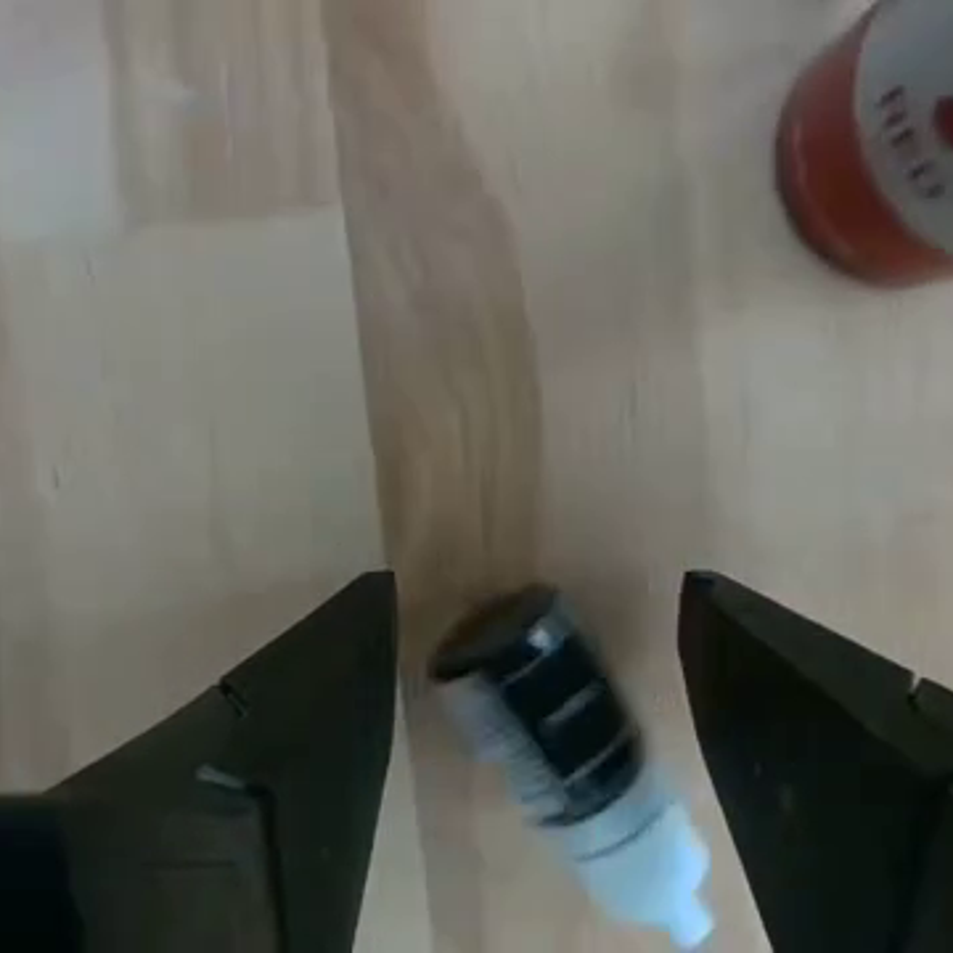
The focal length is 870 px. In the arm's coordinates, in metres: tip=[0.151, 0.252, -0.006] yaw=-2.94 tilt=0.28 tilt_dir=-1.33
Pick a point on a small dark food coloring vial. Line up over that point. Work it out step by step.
Small dark food coloring vial: pixel (528, 692)
Spot straight below the gripper: (558, 615)
Offset right in the picture ≈ -0.005 m
Offset up in the picture ≈ -0.007 m
Picture right, in the arm's axes = (cos(yaw), sin(yaw)) = (cos(-2.94), sin(-2.94)) = (-0.980, -0.200)
Picture up, in the arm's axes = (-sin(yaw), cos(yaw)) = (0.200, -0.980)
Move = offset right · picture right + offset up · picture up = -0.005 · (-0.980, -0.200) + (-0.007) · (0.200, -0.980) = (0.003, 0.008) m
Goal = tip + move = (0.151, 0.252) + (0.003, 0.008) = (0.154, 0.260) m
Distance to move = √(0.003² + 0.008²) = 0.009 m
Lined up already (within 0.02 m)? 0.009 < 0.02, so yes
